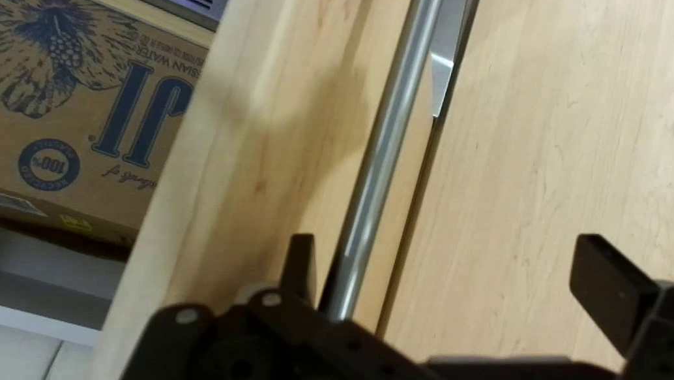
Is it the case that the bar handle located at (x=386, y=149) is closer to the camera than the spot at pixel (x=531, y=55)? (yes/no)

yes

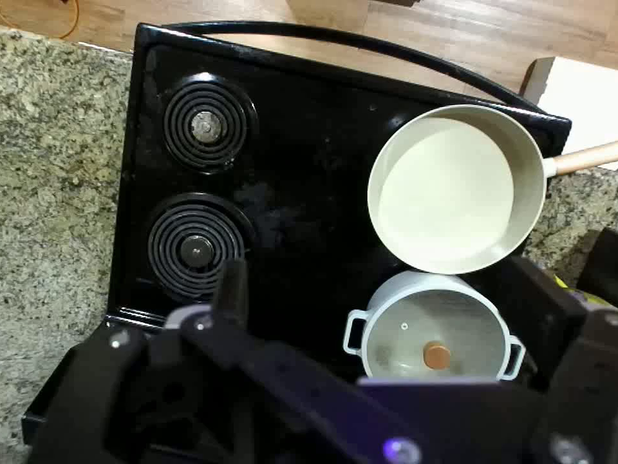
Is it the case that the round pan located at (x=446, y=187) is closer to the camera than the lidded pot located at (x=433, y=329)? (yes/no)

yes

